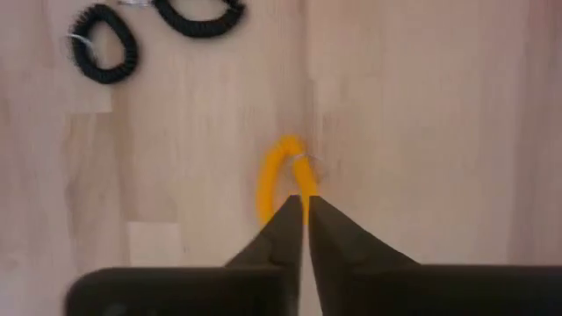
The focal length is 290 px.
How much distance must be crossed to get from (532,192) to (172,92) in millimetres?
222

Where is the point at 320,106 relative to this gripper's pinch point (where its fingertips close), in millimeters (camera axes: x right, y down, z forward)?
(15, -51, 62)

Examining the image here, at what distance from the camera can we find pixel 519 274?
36 millimetres

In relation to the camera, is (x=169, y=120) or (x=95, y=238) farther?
(x=95, y=238)

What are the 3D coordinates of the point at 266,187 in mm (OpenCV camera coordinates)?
(-7, 17, 179)

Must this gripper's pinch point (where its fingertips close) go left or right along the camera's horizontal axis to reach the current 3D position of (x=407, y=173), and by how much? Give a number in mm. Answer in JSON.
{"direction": "right", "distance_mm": 65}

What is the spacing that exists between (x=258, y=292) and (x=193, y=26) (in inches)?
7.02

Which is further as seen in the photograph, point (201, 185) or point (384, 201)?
point (201, 185)

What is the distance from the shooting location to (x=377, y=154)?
0.168m

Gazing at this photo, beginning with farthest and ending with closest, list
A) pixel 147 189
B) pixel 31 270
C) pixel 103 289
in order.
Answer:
pixel 31 270
pixel 147 189
pixel 103 289

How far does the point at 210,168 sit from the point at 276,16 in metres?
0.104

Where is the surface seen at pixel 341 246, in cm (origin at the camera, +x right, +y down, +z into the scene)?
(1.5, 2.1, 6.8)

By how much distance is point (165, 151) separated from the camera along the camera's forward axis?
194mm

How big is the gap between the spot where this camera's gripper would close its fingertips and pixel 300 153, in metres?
0.068

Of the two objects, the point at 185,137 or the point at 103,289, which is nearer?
the point at 103,289

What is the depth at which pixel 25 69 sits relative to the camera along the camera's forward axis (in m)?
0.209

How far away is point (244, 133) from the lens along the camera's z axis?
182mm

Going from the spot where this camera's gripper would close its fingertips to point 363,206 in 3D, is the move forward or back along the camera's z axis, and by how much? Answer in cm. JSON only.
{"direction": "forward", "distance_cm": 6.3}

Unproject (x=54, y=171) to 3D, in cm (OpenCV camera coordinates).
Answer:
(-16.9, 0.9, 21.3)

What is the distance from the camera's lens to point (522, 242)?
15.8 cm

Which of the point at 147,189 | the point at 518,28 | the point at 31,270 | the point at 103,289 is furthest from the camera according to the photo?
the point at 31,270

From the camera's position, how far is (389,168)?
168 mm

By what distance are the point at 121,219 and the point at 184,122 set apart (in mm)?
87

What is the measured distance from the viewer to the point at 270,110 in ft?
0.581

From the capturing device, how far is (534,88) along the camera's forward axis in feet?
0.490

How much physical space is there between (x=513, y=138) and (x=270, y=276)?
178mm

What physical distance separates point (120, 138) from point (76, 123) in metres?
0.038
